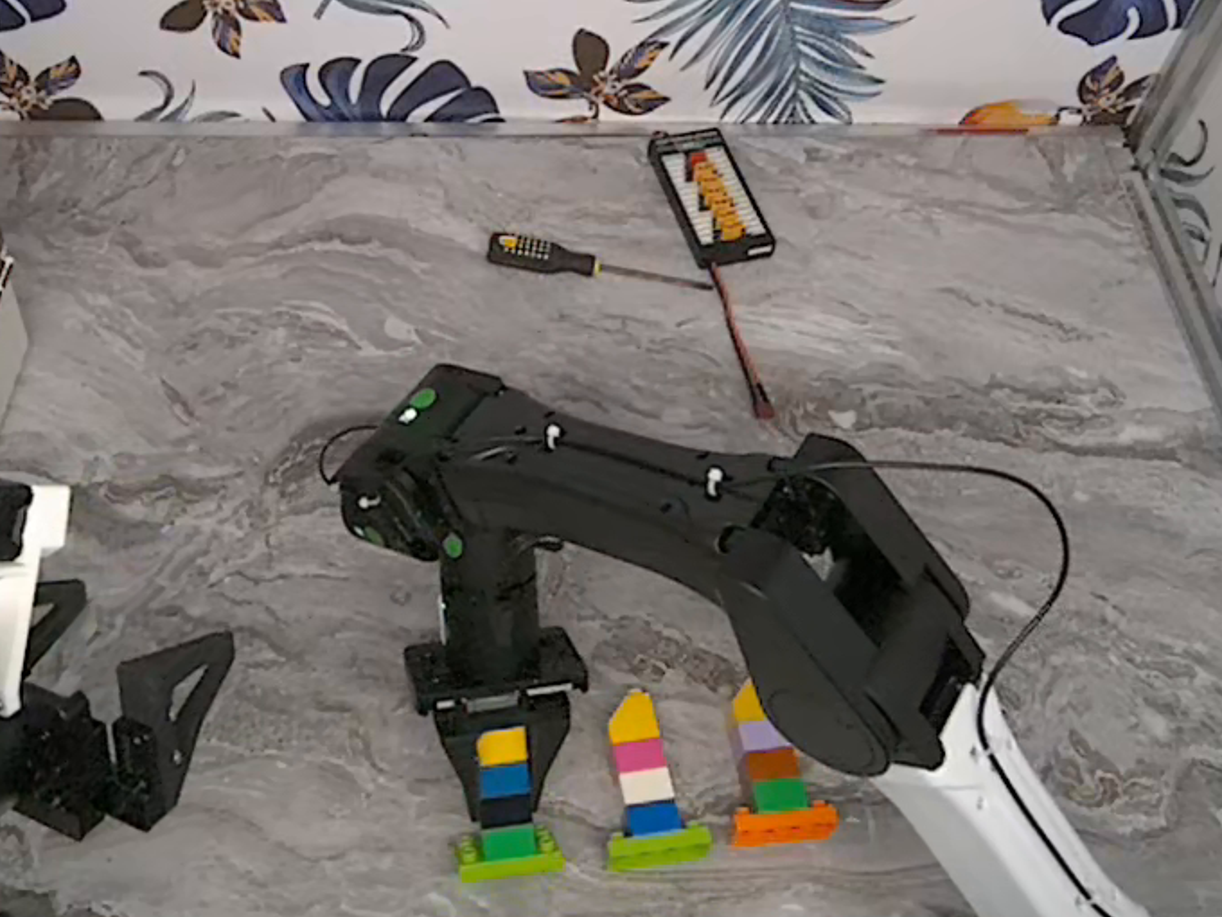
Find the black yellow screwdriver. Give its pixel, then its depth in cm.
(504, 245), 111.7 cm
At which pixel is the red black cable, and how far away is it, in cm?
(726, 297), 111.1 cm
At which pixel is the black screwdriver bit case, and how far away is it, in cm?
(723, 218), 114.8 cm
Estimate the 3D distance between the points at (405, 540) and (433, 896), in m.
0.248
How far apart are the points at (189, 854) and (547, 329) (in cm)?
47.6
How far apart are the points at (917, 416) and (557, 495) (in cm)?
50.4
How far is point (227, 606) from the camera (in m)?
0.945
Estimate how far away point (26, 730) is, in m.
0.536
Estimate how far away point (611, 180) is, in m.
1.205
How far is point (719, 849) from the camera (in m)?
0.835
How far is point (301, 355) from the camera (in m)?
1.079
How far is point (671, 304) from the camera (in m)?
1.114
